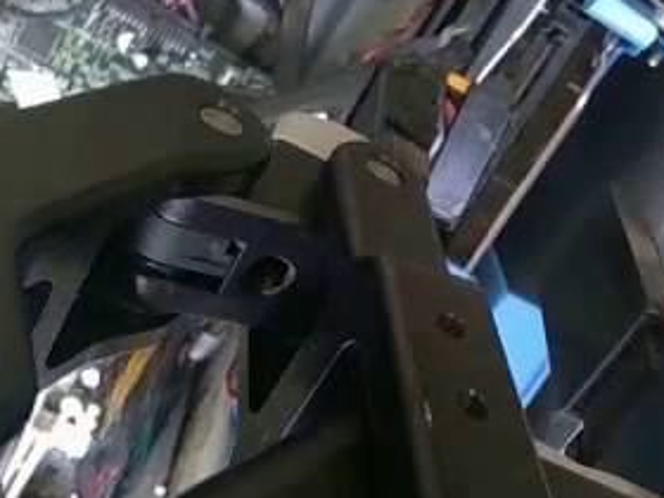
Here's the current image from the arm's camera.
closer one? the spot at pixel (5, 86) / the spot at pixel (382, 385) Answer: The spot at pixel (382, 385).
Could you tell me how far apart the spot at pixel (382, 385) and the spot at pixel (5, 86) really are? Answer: Approximately 289 mm.
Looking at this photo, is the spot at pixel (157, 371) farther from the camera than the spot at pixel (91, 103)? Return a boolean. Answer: True
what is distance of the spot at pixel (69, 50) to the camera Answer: Approximately 336 mm.
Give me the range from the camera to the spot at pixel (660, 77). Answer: Approximately 286 mm.
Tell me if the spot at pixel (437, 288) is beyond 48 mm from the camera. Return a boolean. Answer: True
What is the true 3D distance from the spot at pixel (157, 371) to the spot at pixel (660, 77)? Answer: Approximately 183 mm.
